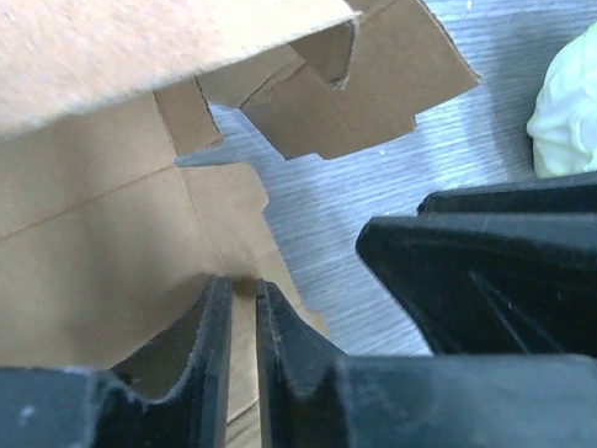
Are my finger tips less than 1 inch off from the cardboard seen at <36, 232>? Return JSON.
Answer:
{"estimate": false}
